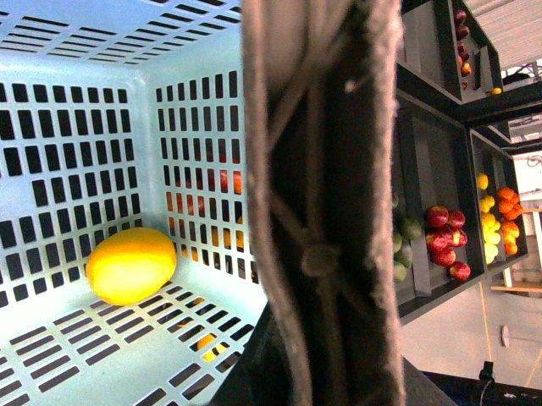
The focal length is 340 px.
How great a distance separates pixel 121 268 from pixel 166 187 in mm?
87

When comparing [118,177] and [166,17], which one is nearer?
[166,17]

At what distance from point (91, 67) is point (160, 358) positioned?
237 mm

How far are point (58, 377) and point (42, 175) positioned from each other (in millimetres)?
149

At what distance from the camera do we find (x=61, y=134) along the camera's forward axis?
268 millimetres

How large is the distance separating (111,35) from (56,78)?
7.9 centimetres

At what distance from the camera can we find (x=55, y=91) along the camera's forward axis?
0.262 metres

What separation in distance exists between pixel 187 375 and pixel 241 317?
0.212 feet

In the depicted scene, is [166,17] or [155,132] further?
[155,132]

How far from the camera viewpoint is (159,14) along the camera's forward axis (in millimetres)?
194

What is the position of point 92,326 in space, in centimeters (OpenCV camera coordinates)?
(-14.4, 9.6, 27.0)

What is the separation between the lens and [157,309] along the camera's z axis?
29.7 cm

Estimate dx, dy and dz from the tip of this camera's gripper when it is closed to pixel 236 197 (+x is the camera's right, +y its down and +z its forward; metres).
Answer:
(-0.036, -0.030, 0.173)

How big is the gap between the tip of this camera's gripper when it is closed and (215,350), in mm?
183

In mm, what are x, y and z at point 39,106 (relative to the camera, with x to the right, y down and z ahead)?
(-176, -77, 255)

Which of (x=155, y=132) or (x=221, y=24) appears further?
(x=155, y=132)

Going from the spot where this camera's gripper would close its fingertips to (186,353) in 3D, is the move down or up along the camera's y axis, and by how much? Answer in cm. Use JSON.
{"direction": "down", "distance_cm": 8.7}

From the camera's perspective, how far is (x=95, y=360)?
9.45 inches

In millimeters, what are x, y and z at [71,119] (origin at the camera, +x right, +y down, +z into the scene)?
(-162, -72, 273)

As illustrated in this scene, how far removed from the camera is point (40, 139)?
25.8cm

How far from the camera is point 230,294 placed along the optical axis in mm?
299

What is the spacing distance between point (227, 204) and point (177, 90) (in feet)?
0.351

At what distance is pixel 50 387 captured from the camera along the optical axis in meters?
0.217

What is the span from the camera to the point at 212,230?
30.0cm
